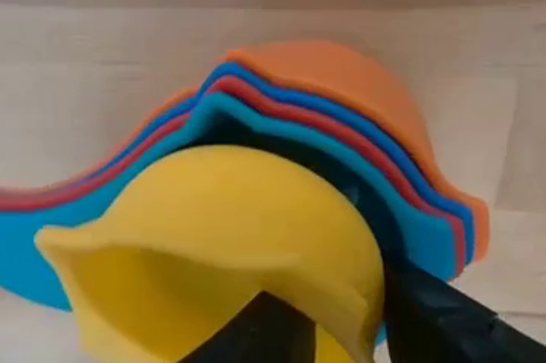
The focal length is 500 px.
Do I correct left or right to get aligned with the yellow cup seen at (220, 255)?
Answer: left
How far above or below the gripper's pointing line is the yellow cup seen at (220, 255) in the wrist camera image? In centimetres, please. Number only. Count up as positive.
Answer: +1.4
